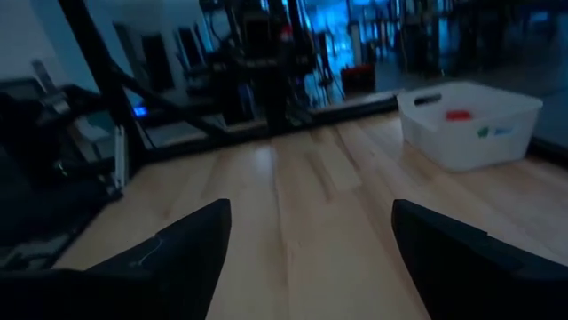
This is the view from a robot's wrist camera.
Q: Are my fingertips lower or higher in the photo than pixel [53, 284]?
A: Higher.
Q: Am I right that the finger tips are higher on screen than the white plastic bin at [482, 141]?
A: No.
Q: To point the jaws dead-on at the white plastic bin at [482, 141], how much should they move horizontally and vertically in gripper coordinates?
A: Right: 26.1 centimetres; down: 5.8 centimetres.
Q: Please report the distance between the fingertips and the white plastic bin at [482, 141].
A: About 39.3 centimetres.
